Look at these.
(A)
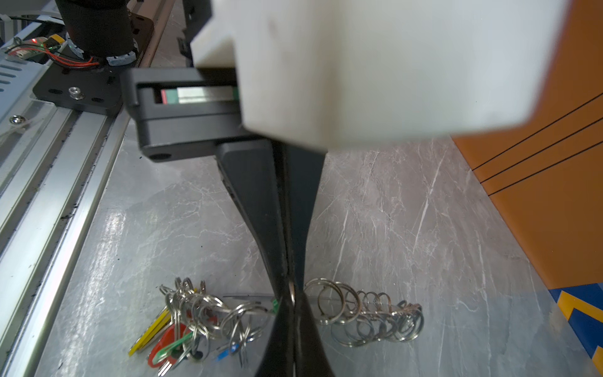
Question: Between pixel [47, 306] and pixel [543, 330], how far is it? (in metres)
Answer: 0.620 metres

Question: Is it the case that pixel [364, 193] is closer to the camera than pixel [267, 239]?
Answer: nope

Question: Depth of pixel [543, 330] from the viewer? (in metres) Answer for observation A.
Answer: 0.337 metres

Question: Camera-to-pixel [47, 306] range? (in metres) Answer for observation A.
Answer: 0.152 metres

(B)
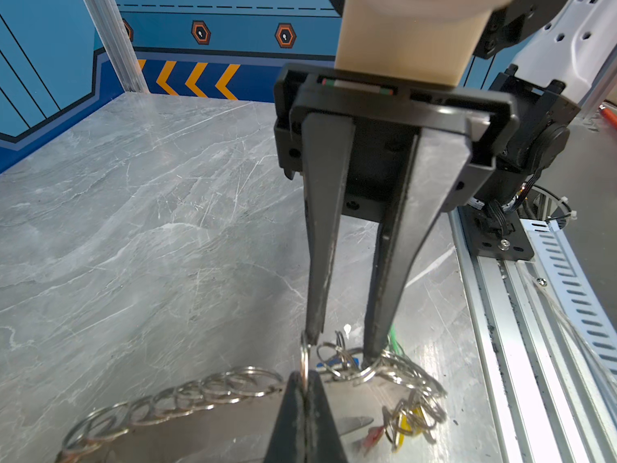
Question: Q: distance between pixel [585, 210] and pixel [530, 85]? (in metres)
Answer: 0.220 metres

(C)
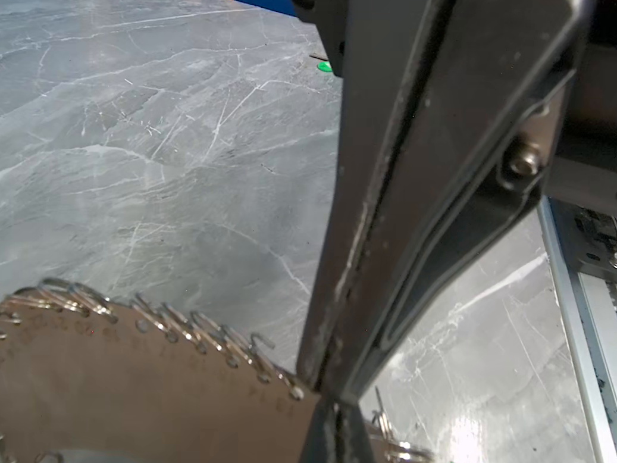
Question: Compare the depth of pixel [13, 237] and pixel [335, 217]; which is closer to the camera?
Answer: pixel [335, 217]

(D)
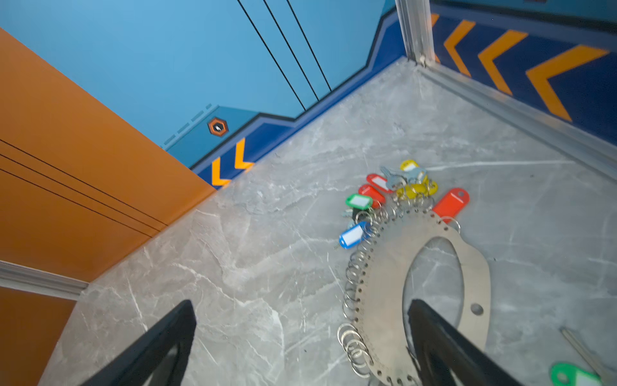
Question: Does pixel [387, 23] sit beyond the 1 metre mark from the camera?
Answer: nope

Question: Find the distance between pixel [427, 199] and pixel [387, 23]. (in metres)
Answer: 0.371 metres

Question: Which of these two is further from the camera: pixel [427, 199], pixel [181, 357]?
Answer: pixel [427, 199]

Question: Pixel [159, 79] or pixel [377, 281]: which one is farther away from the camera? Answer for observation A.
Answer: pixel [377, 281]

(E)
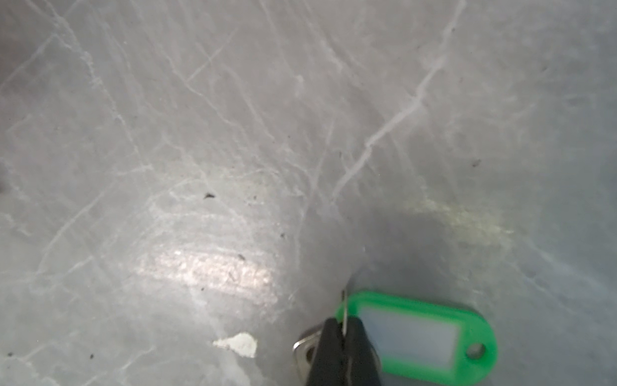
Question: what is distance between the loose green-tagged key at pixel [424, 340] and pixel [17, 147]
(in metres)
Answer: 0.136 metres

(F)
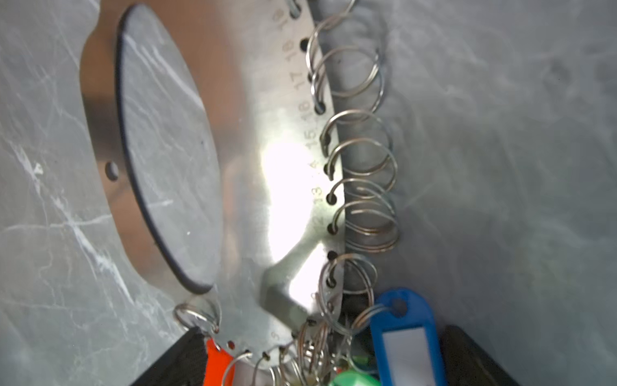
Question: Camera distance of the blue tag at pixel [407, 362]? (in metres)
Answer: 0.085 metres

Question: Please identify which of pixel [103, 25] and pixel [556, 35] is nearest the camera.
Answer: pixel [556, 35]

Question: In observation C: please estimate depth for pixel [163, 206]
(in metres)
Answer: 0.295 metres

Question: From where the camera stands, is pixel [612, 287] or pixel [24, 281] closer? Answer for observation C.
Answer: pixel [24, 281]

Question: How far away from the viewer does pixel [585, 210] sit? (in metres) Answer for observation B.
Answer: 0.379 metres

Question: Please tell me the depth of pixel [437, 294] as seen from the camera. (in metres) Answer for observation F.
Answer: 0.094 metres

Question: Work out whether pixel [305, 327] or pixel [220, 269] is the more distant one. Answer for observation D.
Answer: pixel [220, 269]

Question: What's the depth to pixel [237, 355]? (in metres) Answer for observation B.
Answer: 0.253 metres

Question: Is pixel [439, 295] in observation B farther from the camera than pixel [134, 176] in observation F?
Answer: yep

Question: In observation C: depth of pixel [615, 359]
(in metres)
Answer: 0.259 metres

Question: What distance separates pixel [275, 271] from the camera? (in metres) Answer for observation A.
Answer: 0.095 metres

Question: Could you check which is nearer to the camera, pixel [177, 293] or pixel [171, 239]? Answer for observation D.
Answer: pixel [177, 293]

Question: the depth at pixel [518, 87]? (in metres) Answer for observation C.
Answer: 0.064 metres

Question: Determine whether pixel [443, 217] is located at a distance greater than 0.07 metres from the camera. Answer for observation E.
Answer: yep

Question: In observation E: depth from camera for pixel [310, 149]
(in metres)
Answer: 0.098 metres

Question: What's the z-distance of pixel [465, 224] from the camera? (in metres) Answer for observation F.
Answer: 0.086 metres

